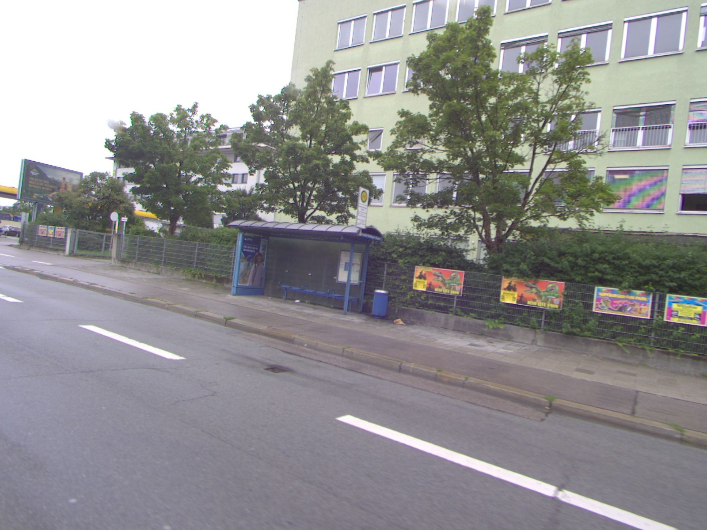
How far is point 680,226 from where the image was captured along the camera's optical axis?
684 inches

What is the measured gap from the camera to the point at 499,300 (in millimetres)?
12244

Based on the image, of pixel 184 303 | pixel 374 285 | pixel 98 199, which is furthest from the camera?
pixel 98 199

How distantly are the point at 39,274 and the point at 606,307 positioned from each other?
1948 centimetres

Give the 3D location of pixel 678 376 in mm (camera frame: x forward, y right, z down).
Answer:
(8872, 6946, 2303)

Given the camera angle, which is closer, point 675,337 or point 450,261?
point 675,337

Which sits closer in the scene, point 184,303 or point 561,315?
point 561,315

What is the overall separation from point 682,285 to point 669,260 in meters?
0.63

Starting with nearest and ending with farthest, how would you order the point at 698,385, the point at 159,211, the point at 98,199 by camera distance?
the point at 698,385, the point at 159,211, the point at 98,199

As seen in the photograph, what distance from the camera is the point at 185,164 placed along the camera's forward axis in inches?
969

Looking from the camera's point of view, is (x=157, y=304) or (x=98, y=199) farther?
(x=98, y=199)

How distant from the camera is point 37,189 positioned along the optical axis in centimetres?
3329

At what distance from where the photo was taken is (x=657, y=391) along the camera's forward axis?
24.8ft

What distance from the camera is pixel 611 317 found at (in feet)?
34.4

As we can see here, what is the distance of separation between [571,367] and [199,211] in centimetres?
1844

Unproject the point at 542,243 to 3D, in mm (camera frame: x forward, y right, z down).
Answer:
(10985, 4879, -546)

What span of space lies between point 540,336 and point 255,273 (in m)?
10.1

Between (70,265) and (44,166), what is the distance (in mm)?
15472

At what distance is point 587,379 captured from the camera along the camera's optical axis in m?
7.94

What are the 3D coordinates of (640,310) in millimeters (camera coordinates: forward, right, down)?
(9973, 6835, 1035)

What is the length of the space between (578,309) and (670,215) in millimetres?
10790

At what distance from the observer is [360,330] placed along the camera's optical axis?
1123cm

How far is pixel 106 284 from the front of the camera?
1625cm
